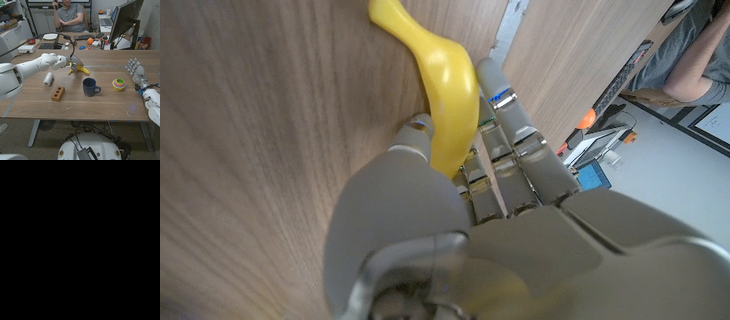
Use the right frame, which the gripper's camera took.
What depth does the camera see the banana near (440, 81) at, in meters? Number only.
0.110
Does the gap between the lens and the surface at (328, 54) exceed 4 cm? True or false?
True
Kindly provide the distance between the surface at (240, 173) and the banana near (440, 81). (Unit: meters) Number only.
0.120
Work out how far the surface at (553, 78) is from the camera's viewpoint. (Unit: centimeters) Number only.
21.3
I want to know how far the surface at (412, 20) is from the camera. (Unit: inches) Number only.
3.9
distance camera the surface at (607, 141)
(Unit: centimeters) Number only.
140.4
